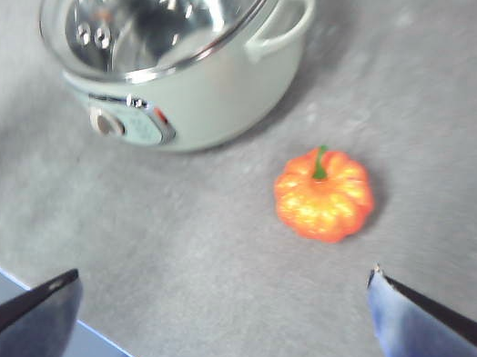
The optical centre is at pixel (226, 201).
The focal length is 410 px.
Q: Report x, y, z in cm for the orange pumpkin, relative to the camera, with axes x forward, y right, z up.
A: 33.6, 7.9, 0.4
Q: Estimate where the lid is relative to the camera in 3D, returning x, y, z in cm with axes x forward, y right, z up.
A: 48.6, -11.0, 19.8
